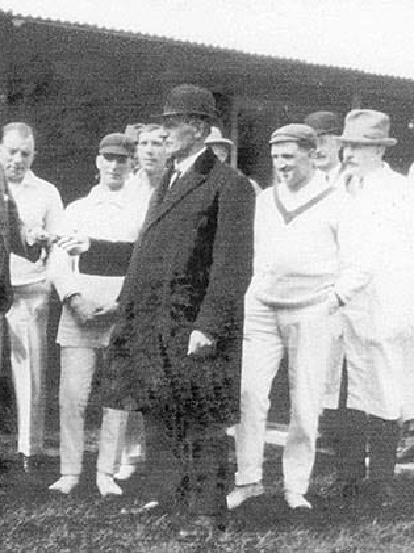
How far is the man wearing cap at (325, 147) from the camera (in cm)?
526.6
